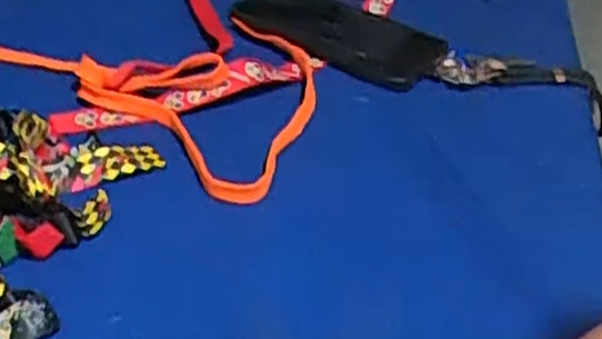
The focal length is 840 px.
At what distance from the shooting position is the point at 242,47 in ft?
2.161

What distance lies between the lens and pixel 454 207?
59.3 centimetres

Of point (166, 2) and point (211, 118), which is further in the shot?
point (166, 2)

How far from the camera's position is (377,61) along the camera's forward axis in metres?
0.973

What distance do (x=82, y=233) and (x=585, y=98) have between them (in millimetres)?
416

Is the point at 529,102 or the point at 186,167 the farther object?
the point at 529,102

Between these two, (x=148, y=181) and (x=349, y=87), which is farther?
(x=349, y=87)

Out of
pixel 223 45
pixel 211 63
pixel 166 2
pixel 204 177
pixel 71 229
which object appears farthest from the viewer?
pixel 166 2

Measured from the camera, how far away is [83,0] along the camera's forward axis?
828 mm

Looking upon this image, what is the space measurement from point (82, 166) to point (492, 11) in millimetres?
472

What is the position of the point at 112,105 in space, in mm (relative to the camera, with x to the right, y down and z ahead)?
(-125, -43, 559)

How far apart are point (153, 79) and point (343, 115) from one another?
0.135 meters

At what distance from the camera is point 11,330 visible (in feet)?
1.307

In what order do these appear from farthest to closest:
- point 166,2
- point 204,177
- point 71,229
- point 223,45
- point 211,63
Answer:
point 166,2
point 223,45
point 211,63
point 204,177
point 71,229

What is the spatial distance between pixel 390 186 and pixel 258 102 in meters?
0.109

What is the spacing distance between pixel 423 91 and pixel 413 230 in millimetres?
107

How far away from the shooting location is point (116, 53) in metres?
0.839

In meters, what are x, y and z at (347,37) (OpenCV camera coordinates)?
(0.050, -0.143, 0.915)

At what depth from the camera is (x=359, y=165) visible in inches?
23.02

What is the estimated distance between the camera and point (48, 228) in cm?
43.8

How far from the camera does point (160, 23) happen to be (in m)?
0.800

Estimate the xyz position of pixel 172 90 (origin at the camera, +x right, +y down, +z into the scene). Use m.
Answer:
(-0.087, -0.054, 0.574)

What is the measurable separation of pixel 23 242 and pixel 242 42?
0.895 ft
